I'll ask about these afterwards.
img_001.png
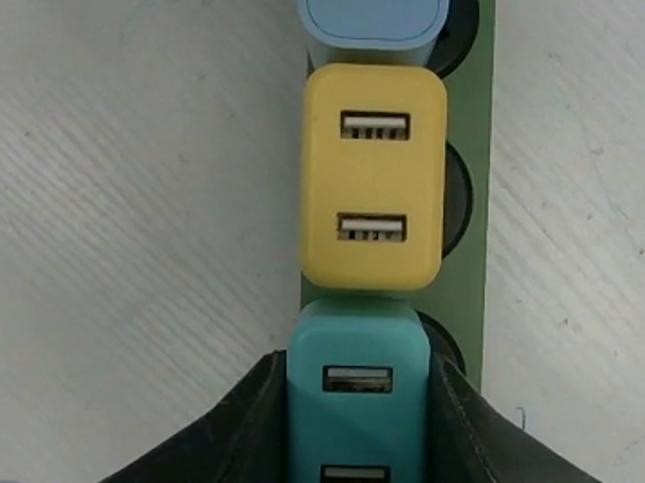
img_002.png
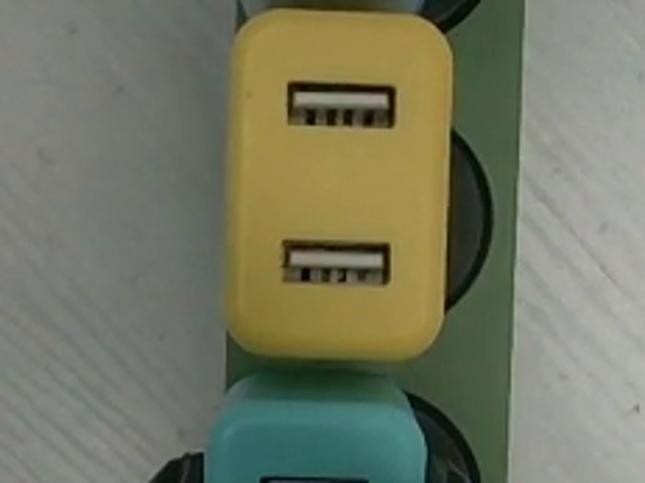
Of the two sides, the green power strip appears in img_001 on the right.
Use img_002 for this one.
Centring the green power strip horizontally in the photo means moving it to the left.
